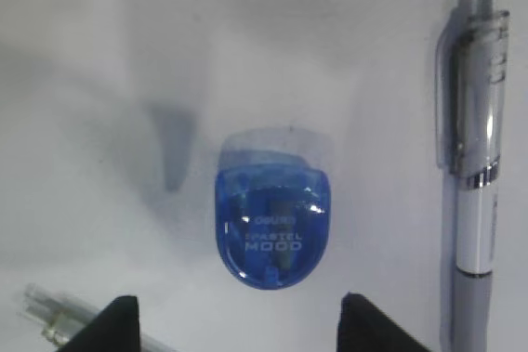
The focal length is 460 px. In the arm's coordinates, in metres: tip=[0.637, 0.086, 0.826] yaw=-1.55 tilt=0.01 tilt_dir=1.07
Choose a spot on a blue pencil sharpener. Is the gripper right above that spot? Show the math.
Blue pencil sharpener: pixel (274, 224)
Going straight down, the gripper lands at: (238, 276)
Offset right in the picture ≈ 0.011 m
Offset up in the picture ≈ 0.018 m
Picture right, in the arm's axes = (cos(yaw), sin(yaw)) = (cos(-1.55), sin(-1.55)) = (0.021, -1.000)
Picture up, in the arm's axes = (-sin(yaw), cos(yaw)) = (1.000, 0.021)
Move = offset right × picture right + offset up × picture up = 0.011 × (0.021, -1.000) + 0.018 × (1.000, 0.021) = (0.018, -0.011) m
Target = tip + move = (0.637, 0.086) + (0.018, -0.011) = (0.655, 0.075) m
Distance to move = √(0.018² + (-0.011)²) = 0.021 m
Lined up (within 0.02 m)? 0.021 ≥ 0.02, so no
